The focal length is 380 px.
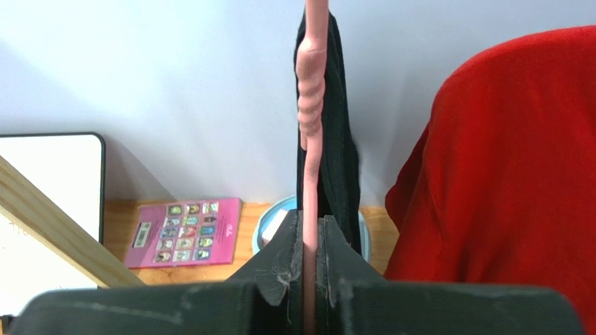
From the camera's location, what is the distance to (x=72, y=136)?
0.623m

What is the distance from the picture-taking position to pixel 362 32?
43.4 cm

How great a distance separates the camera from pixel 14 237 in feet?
2.062

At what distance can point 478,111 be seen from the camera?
0.739 feet

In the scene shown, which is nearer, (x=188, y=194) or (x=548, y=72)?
(x=548, y=72)

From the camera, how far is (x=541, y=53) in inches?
7.15

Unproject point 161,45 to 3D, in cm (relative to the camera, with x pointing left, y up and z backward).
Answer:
(17.1, 15.2, -48.8)

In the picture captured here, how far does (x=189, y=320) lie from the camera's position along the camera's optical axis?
33mm

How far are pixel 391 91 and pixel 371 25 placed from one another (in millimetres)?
95

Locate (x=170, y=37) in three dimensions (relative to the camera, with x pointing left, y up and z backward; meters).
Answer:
(0.155, 0.159, -0.477)

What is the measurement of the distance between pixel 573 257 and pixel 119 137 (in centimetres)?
63.1

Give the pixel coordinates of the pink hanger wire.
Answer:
(311, 104)

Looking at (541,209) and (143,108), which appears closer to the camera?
(541,209)

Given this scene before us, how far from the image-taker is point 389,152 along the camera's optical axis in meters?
0.572

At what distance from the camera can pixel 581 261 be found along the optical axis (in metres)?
0.213

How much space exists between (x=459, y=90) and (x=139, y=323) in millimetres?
231

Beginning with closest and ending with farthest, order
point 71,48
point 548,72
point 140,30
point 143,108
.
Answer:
1. point 548,72
2. point 140,30
3. point 71,48
4. point 143,108

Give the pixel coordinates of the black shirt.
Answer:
(333,140)

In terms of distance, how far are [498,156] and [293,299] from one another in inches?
8.25
